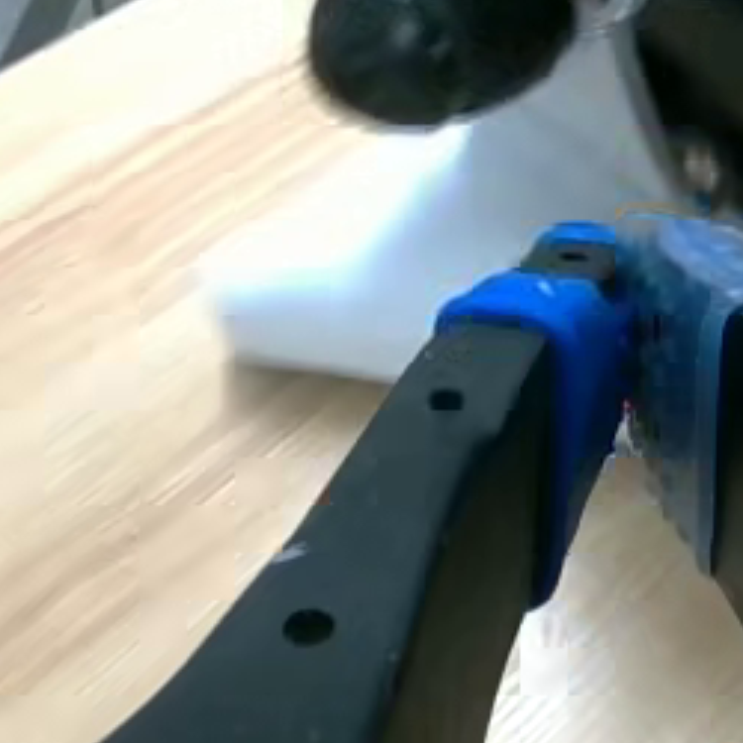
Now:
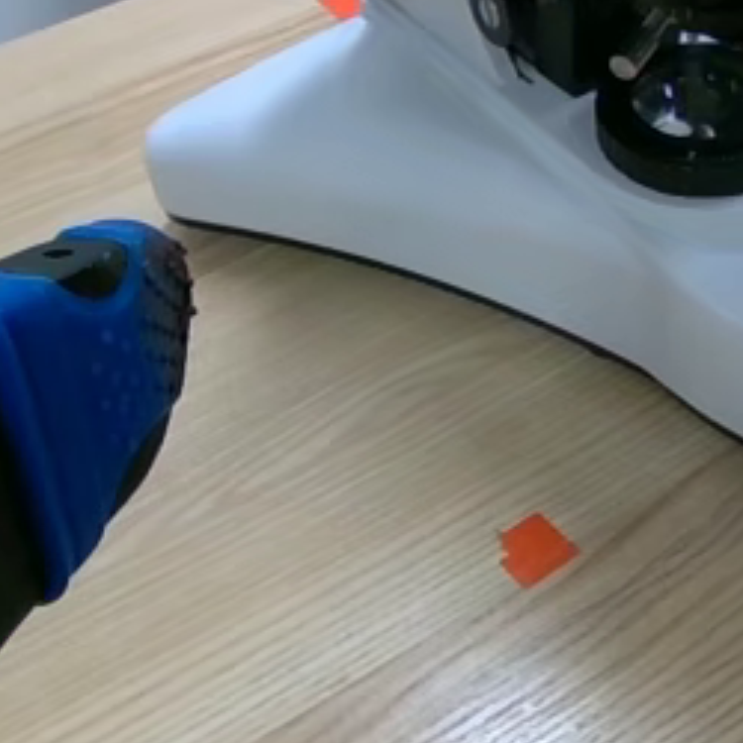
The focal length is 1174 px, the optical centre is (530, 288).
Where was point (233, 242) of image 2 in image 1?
[321, 377]
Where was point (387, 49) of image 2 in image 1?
[509, 158]
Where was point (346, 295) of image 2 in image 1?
hidden
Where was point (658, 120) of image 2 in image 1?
out of view
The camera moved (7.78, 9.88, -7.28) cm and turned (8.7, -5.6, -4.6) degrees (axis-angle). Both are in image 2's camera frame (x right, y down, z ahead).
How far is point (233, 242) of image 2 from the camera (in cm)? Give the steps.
In image 1: (321, 377)
Lens distortion: small
With the camera's turn undone = (321, 377) rotated by (-8.7, 5.6, 4.6) degrees = (421, 545)
Disparity in y = 545 - 242 = 303 px
Pixels from centre = 545 - 288 = 257 px
Depth = (focal length * move down - pixels from centre * move ahead) / disparity = (1174 * 9.88 - 257 * (-7.28)) / 303 = (11599.12 - (-1870.96)) / 303 = 13470.08 / 303 = 44.5 cm
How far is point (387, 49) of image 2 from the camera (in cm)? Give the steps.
In image 1: (509, 158)
Lens distortion: small
With the camera's turn undone = (509, 158) rotated by (-8.7, 5.6, 4.6) degrees = (627, 340)
Disparity in y = 340 - 49 = 291 px
Pixels from centre = 340 - 288 = 52 px
Depth = (focal length * move down - pixels from centre * move ahead) / disparity = (1174 * 9.88 - 52 * (-7.28)) / 291 = (11599.12 - (-378.56)) / 291 = 11977.68 / 291 = 41.2 cm
